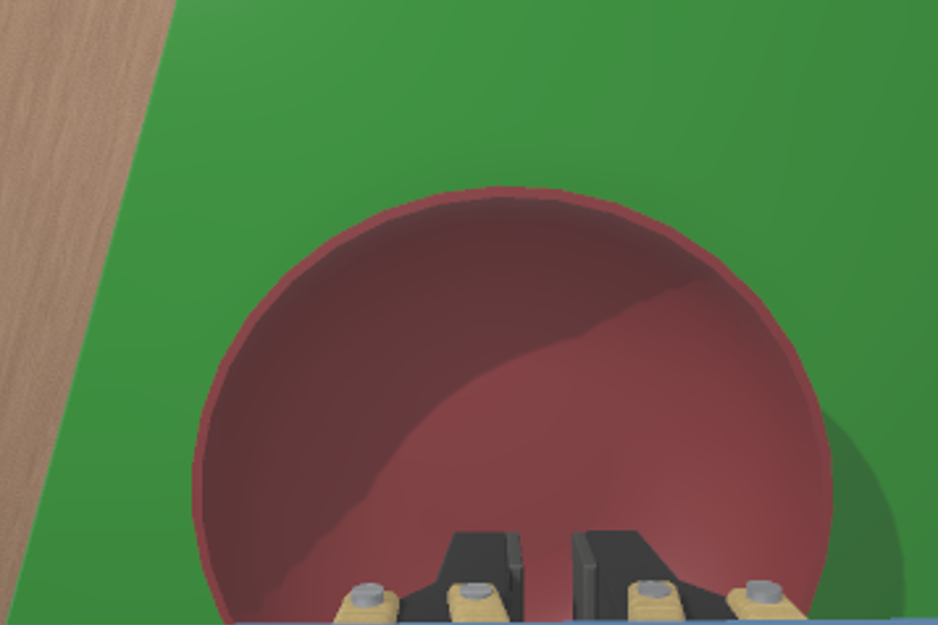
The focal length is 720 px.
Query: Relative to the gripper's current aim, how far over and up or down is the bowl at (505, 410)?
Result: 0.4 cm to the left, then 1.0 cm up
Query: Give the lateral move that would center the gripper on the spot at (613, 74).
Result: 3.1 cm to the right
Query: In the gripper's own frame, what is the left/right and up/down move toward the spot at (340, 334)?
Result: 6.0 cm to the left, then 3.9 cm up
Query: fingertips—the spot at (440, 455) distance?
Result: 12.8 cm
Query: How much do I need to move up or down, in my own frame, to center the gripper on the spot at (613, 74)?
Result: 12.5 cm up
